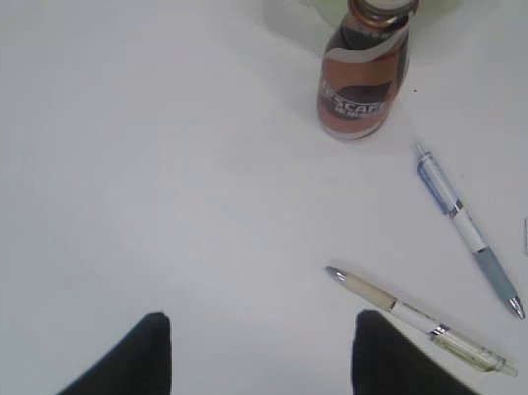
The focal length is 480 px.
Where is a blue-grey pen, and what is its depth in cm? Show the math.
Pixel: (430, 172)
Edge pixels: (414, 146), (521, 318)
Span in pixels = sqrt((521 - 414)^2 + (318 - 146)^2) = 203 px
True span: about 14.7 cm
Distance = focal length * true span / span in pixels = 480 * 14.7 / 203 = 34.8 cm
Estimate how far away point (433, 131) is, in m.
0.39
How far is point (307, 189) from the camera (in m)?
0.38
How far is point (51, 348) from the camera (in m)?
0.37
